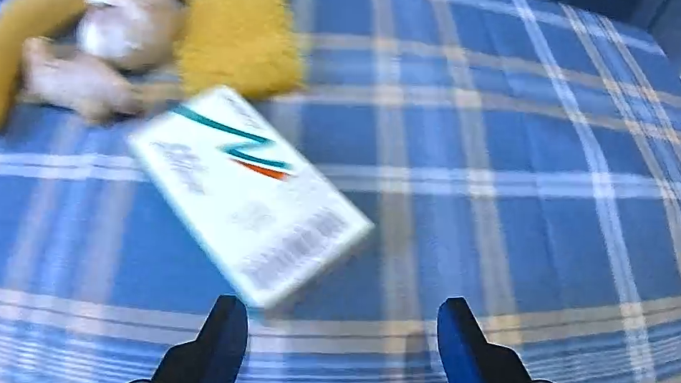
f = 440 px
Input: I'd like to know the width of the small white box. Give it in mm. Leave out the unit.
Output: 49
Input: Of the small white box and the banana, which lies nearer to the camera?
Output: small white box
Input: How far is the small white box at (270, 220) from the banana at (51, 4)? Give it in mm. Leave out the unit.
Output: 197
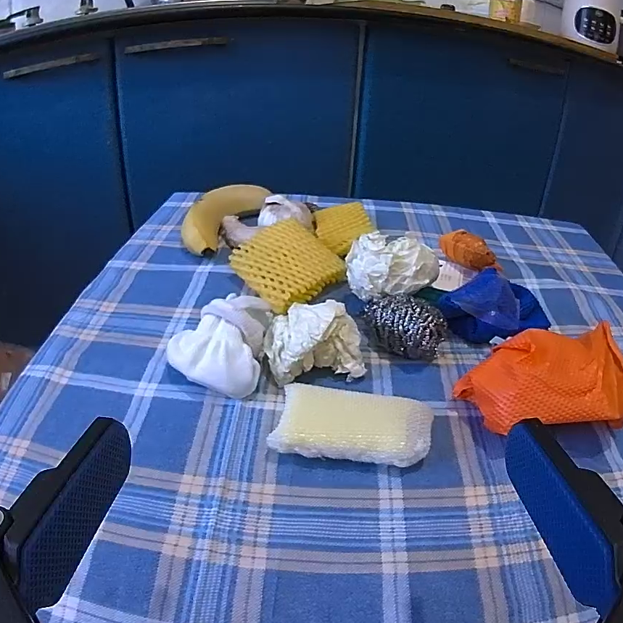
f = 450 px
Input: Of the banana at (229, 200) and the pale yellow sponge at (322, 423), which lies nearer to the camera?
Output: pale yellow sponge
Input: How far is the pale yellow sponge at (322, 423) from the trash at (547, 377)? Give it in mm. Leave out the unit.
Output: 131
